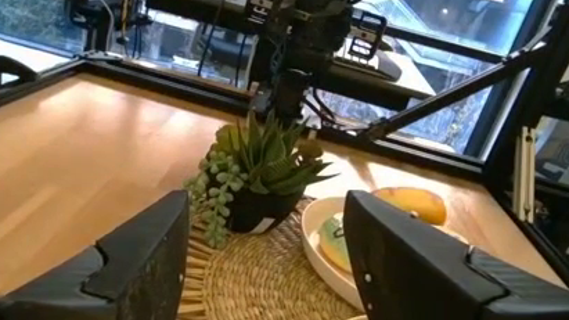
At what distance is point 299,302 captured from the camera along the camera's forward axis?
0.38 m

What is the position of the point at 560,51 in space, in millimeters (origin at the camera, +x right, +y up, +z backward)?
(393, 157, -685)

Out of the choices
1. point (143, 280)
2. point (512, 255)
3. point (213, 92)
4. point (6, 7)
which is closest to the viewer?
point (143, 280)

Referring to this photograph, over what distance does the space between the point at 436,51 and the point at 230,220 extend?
287.4 centimetres

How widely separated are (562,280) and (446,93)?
31.4 cm

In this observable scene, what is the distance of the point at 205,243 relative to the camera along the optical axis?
412 millimetres

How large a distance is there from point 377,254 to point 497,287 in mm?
28

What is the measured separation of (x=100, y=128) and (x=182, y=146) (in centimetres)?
11.3

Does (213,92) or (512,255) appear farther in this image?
(213,92)

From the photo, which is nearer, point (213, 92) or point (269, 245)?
point (269, 245)

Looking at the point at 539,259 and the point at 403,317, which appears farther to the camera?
the point at 539,259

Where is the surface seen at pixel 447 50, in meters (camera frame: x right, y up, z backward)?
(1.041, 0.709, -2.991)

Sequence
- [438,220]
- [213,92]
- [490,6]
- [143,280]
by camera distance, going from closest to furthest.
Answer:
[143,280]
[438,220]
[213,92]
[490,6]

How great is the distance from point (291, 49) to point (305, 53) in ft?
0.07

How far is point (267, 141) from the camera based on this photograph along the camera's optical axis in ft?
1.33

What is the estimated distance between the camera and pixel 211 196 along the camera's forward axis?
1.326ft

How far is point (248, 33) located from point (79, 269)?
1.07 meters

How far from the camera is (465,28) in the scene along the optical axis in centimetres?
295.1

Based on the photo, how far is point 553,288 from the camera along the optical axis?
6.8 cm

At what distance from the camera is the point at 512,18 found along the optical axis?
2.90 m

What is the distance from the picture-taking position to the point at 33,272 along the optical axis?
31.7 cm

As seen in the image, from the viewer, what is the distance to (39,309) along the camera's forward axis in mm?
33

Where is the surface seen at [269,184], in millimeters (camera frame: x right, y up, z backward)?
(-15, -22, -404)
